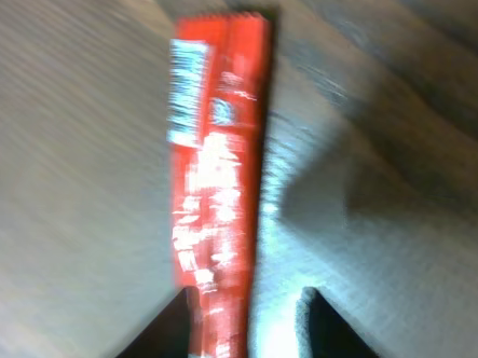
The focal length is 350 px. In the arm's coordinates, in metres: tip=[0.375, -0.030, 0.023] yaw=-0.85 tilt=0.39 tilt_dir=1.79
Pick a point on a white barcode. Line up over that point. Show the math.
White barcode: pixel (186, 95)
Going straight down, the gripper lands at: (274, 254)
Gap right in the picture ≈ -0.030 m
Gap up in the picture ≈ 0.055 m
Picture right, in the arm's axes = (cos(yaw), sin(yaw)) = (cos(-0.85), sin(-0.85)) = (0.660, -0.751)
Picture up, in the arm's axes = (-sin(yaw), cos(yaw)) = (0.751, 0.660)
Move = gap right * picture right + gap up * picture up = -0.030 * (0.660, -0.751) + 0.055 * (0.751, 0.660) = (0.022, 0.059) m
New position = tip + move = (0.375, -0.030) + (0.022, 0.059) = (0.397, 0.029) m
Length of the move = sqrt(0.022^2 + 0.059^2) = 0.063 m
Lined up to begin with (within 0.02 m)? 0.063 >= 0.02, so no
